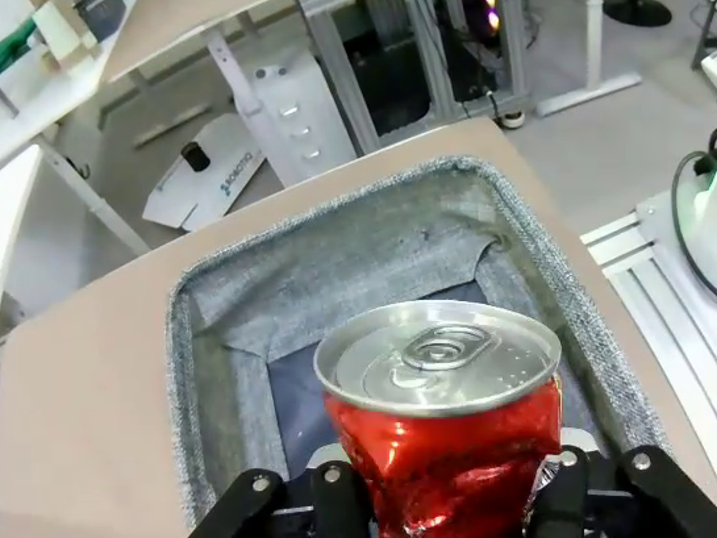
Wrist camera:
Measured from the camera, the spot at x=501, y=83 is fifty-eight inches away.
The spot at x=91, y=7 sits forty-seven inches from the camera.
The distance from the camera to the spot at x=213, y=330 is twelve inches.
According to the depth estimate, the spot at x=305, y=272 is thirteen inches from the camera.
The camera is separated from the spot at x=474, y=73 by fifty-eight inches.
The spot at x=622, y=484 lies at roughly three inches from the camera.
